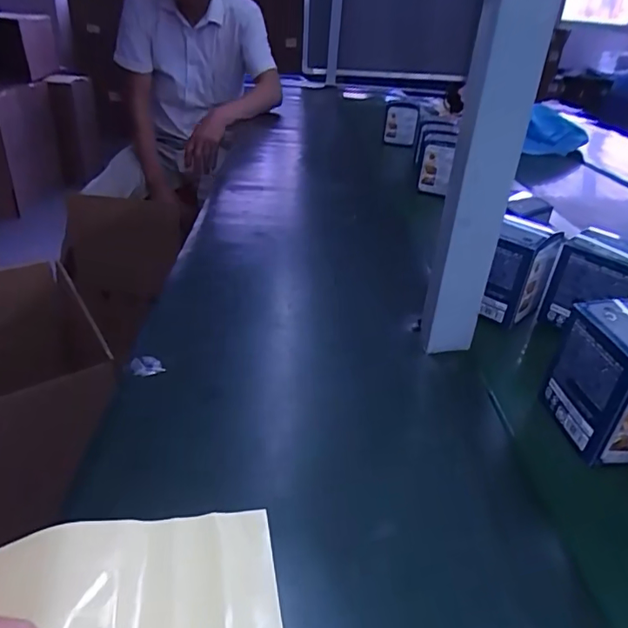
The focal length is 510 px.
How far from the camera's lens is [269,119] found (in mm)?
1636

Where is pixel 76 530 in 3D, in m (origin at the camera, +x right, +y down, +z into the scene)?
(-0.134, 0.123, 0.291)

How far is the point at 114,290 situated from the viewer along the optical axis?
1.460 meters

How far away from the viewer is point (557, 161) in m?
1.396

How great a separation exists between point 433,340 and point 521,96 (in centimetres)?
21.0

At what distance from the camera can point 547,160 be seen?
138.6cm

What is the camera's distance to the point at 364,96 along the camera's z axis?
7.543 ft

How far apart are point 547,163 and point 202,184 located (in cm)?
108.4

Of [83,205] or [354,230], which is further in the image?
[83,205]

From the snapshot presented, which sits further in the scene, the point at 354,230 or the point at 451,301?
the point at 354,230

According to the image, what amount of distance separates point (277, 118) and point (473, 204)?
1.391 metres

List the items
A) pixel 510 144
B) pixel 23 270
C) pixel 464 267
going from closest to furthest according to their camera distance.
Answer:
pixel 510 144 < pixel 464 267 < pixel 23 270

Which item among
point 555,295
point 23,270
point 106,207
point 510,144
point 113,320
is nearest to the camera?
point 510,144

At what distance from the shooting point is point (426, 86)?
2.271m

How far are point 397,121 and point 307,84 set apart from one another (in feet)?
3.629

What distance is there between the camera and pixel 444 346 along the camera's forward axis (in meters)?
0.472

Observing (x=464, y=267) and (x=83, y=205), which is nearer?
(x=464, y=267)

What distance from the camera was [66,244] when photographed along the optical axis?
1.391 metres

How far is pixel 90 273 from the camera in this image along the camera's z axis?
4.713 ft

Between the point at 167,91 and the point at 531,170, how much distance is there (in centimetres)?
126.8

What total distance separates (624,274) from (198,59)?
1.661 meters

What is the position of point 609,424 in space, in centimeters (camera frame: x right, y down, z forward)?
(20.6, 7.7, 35.8)

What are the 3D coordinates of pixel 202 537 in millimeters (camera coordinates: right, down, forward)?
(-66, 132, 303)
